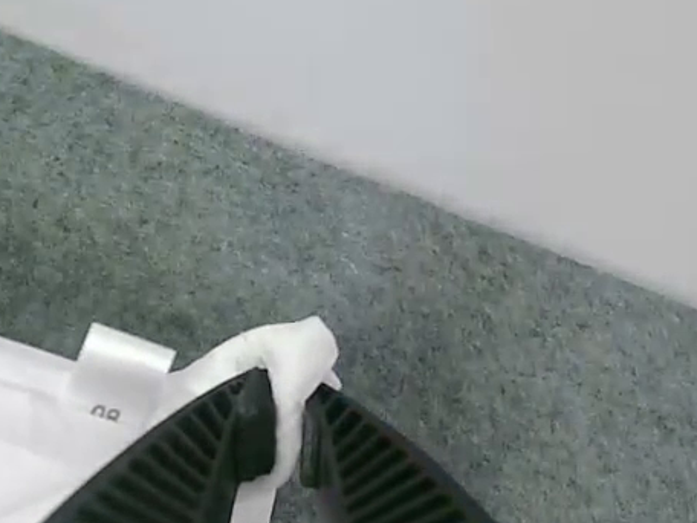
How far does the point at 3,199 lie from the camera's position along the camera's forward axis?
243 millimetres

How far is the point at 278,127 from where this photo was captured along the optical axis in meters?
0.299

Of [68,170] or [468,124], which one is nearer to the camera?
[68,170]

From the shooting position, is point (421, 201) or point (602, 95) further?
point (421, 201)

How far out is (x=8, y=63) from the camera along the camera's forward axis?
0.265 m

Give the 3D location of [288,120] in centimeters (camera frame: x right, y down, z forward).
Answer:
(-2.6, -6.2, 30.1)

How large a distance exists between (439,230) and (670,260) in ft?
0.376

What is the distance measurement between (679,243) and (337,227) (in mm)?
161

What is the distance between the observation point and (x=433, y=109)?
0.955 feet

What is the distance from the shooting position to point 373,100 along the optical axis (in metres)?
0.294

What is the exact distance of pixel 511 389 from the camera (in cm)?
28.7

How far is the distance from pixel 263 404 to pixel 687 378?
0.270 meters

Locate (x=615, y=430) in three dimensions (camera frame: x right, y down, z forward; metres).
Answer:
(0.114, 0.072, 0.297)

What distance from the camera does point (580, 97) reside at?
27.4 centimetres

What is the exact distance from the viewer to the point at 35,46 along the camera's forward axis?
0.892 ft

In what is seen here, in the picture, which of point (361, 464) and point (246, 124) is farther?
point (246, 124)

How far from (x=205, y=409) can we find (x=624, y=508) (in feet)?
0.747
